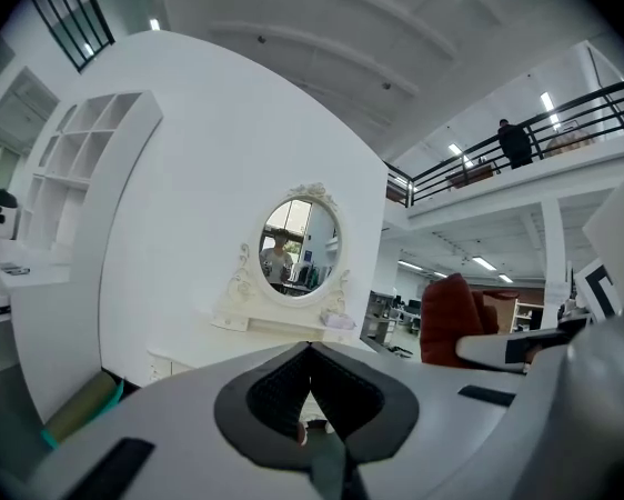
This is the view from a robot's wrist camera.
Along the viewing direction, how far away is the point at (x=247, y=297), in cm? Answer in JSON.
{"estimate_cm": 69.1}
